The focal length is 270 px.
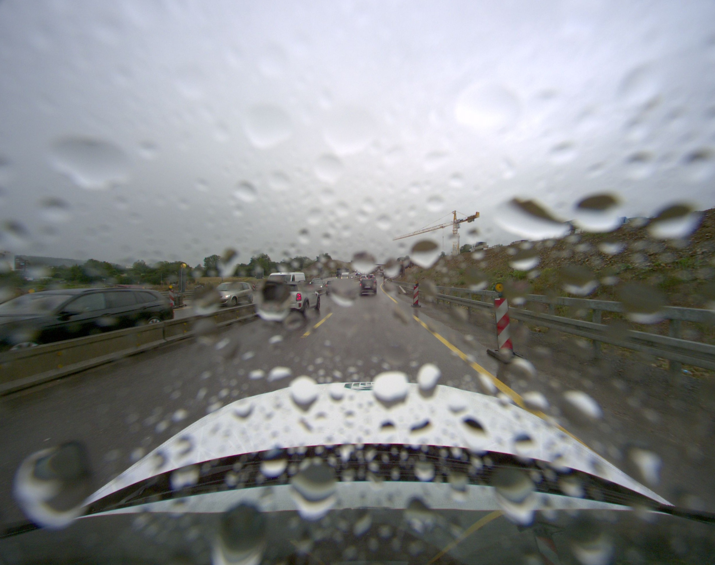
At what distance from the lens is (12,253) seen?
9.38m

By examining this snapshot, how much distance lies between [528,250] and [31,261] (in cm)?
2914

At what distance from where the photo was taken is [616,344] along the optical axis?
4.48 m

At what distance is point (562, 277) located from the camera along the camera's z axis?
13.9 m

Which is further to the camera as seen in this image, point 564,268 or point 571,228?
point 571,228

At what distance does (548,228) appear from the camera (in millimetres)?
5204

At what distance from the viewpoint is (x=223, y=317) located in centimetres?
948

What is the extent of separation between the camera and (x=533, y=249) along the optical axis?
2212 cm

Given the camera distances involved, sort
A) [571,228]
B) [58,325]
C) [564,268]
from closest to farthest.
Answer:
1. [58,325]
2. [564,268]
3. [571,228]

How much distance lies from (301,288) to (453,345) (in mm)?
6755

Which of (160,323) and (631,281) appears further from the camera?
(631,281)

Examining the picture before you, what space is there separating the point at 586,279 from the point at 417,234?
826cm

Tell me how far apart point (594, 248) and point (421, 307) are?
33.8 ft

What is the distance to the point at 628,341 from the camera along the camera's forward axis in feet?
14.3

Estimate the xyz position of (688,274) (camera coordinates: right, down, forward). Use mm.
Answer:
(10531, -219, 8656)

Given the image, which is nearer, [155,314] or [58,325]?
[58,325]

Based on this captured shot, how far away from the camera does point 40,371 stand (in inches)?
166

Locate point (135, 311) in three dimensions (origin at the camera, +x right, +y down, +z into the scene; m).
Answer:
(-5.03, 0.67, 5.93)

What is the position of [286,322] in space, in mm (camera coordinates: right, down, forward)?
(-3056, 1643, 10709)

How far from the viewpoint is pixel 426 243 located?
600 inches

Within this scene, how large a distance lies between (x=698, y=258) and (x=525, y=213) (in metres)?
9.75

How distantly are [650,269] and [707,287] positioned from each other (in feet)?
9.17

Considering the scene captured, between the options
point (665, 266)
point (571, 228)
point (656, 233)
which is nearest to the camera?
point (665, 266)
